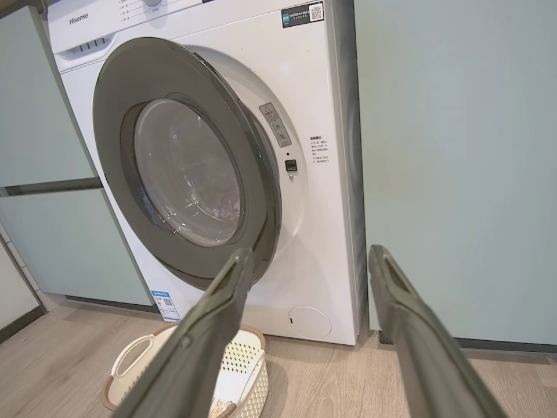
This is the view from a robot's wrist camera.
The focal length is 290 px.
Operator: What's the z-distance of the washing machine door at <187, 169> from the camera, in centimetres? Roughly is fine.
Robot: 65 centimetres
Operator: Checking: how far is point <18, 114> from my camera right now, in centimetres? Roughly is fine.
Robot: 76 centimetres
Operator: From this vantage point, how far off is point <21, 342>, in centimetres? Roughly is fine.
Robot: 104 centimetres
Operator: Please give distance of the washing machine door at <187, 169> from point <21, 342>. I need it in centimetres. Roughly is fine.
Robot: 98 centimetres
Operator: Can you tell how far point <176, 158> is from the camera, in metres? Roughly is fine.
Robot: 0.65 metres
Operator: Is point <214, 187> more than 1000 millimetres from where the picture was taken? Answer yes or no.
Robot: no
